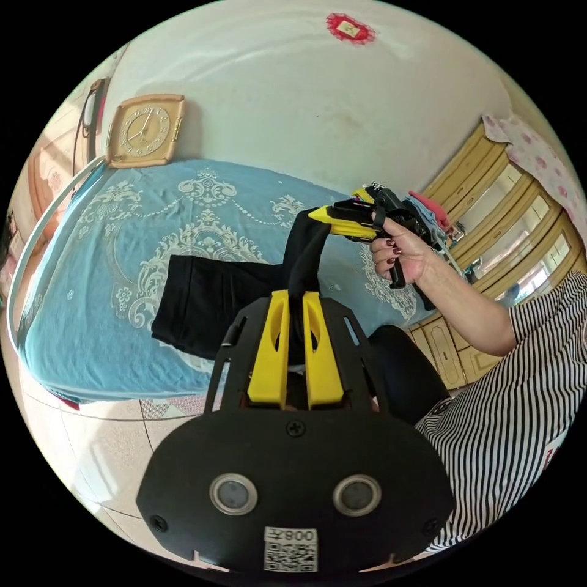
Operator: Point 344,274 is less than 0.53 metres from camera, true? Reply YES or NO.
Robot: NO
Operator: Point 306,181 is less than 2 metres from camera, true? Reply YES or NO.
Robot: YES
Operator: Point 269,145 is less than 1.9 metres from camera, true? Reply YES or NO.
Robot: YES
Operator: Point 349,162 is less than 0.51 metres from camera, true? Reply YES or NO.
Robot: NO
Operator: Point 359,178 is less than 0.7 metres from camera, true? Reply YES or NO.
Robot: NO
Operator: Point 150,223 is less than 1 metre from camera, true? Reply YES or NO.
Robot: YES
